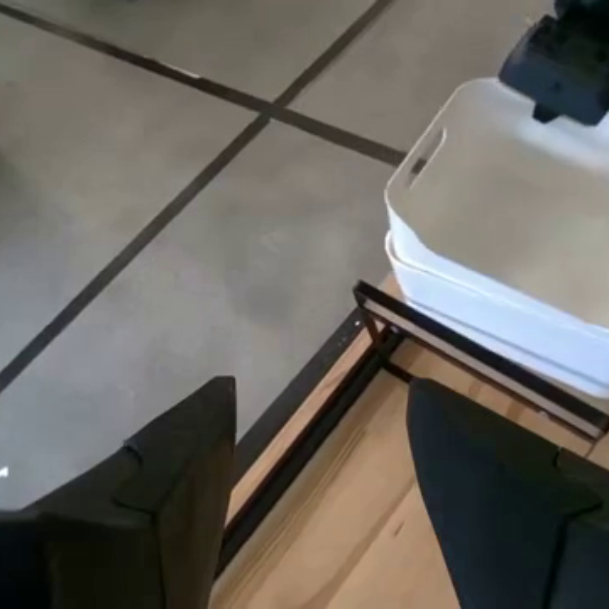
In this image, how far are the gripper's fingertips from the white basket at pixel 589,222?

372 mm

